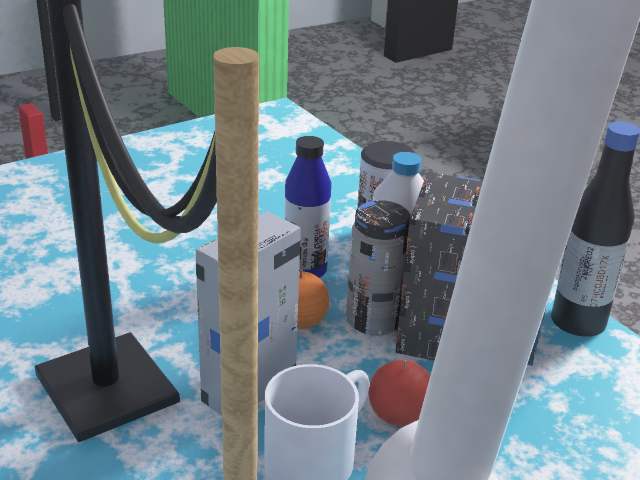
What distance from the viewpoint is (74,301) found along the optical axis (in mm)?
1013

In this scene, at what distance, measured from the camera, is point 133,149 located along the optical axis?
51.84 inches

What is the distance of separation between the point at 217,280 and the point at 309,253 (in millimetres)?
266

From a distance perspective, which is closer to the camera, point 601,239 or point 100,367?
point 100,367

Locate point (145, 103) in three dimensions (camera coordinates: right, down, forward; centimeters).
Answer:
(-58.6, -45.8, 313.6)

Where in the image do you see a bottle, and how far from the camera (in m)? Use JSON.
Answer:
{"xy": [598, 239], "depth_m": 0.932}

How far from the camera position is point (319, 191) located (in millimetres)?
1005

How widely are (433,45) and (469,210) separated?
9.221 feet

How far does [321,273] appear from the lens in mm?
1069

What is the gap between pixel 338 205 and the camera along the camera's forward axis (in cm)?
120.8

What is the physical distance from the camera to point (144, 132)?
136.3 centimetres

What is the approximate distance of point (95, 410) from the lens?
2.794ft

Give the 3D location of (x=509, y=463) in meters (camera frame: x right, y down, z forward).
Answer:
(0.170, 0.200, 0.837)

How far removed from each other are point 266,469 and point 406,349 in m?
0.21

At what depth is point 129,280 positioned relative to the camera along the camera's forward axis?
3.446 ft

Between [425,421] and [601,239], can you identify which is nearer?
[425,421]

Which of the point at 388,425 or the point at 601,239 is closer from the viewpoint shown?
the point at 388,425

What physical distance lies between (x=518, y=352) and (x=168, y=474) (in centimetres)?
37.5
